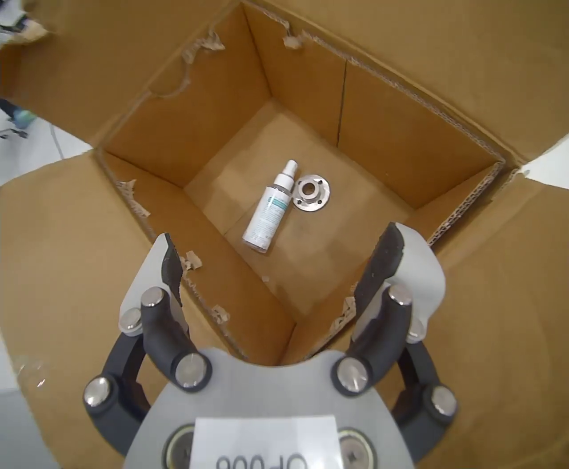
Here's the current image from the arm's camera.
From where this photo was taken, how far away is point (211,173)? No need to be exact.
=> ~0.36 m
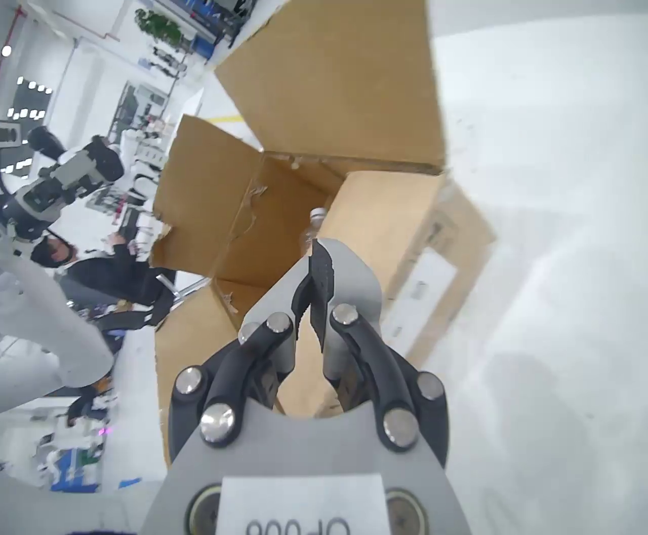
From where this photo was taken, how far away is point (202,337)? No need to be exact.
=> ~0.32 m
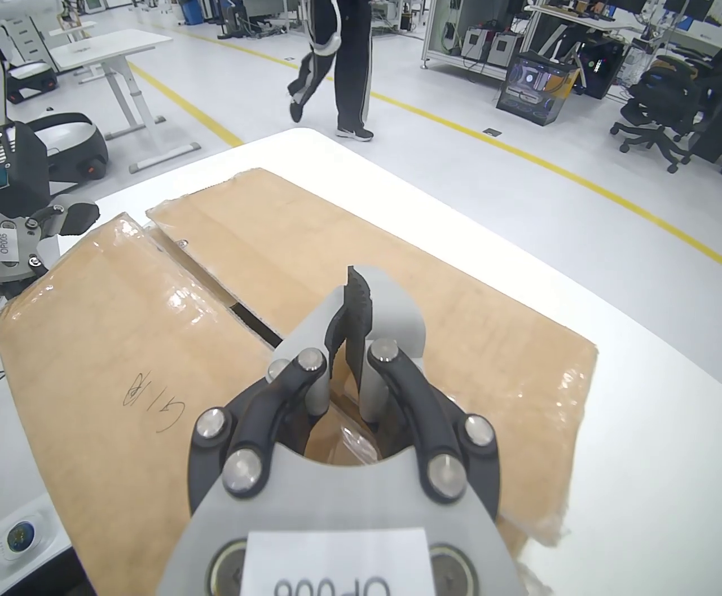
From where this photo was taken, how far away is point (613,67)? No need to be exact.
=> ~2.27 m
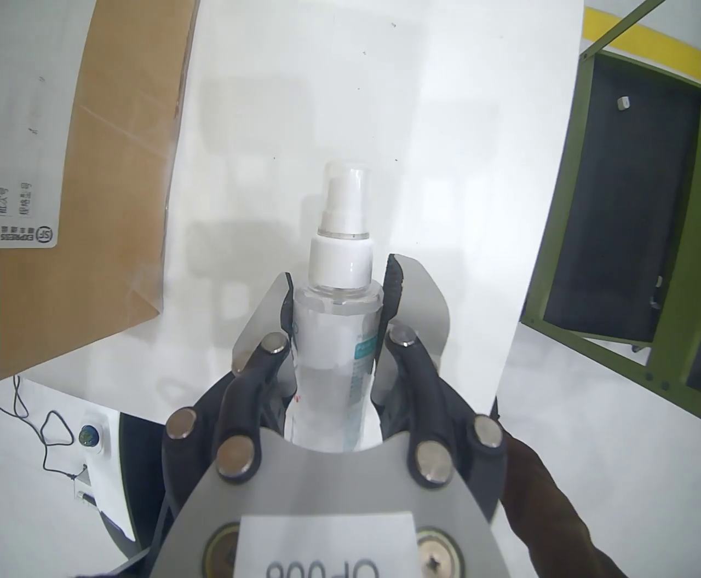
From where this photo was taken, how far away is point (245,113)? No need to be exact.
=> ~0.16 m
